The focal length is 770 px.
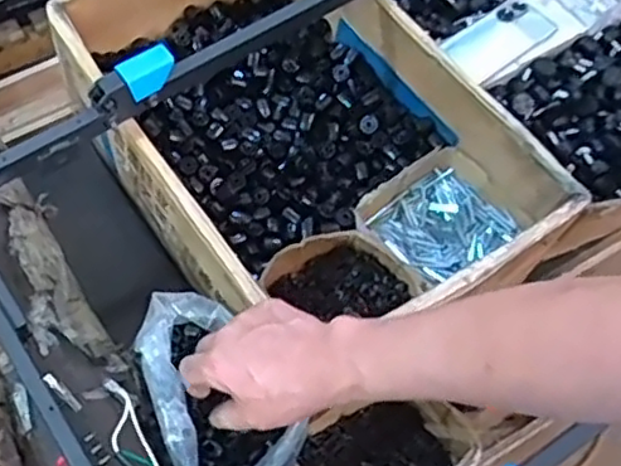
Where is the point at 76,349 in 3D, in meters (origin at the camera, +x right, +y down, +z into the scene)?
(-0.203, 0.101, 0.647)

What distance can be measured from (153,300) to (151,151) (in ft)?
0.510

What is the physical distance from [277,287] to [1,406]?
33.4 centimetres

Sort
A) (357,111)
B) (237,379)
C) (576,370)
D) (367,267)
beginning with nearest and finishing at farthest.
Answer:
1. (576,370)
2. (237,379)
3. (367,267)
4. (357,111)

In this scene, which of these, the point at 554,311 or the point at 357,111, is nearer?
the point at 554,311

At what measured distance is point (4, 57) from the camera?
1771mm

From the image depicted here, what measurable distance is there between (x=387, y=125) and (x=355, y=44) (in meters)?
0.129

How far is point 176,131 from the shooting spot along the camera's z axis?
0.906 metres

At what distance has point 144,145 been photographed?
76.4cm

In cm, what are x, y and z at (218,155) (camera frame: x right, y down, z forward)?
(-11.1, -9.2, 91.6)

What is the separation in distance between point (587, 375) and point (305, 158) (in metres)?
0.521

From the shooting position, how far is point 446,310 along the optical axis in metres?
0.530

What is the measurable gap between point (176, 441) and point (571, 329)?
12.97 inches

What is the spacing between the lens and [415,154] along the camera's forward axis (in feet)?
3.076

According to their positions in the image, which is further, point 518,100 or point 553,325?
point 518,100

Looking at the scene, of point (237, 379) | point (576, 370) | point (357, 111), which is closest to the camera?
point (576, 370)

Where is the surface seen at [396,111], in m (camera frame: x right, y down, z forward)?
(0.097, -0.144, 0.946)

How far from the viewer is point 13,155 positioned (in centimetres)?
69.3

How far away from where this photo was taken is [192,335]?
0.718 meters

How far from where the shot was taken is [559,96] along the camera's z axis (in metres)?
1.005

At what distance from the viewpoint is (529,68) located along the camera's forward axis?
100.3cm

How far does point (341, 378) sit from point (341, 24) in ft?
1.886

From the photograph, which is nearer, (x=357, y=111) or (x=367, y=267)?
(x=367, y=267)
